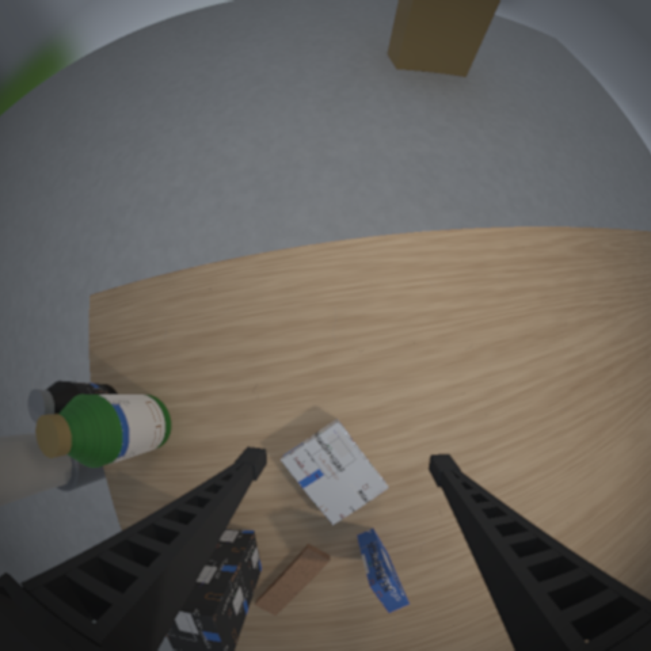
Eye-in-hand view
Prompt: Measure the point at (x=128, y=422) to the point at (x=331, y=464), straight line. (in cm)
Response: 18.1

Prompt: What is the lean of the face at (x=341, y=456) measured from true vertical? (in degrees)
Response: 90

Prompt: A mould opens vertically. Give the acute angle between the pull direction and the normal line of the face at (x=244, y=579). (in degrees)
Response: 90

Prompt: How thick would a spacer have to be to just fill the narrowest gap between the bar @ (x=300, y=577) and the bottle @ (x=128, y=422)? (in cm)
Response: 18.2

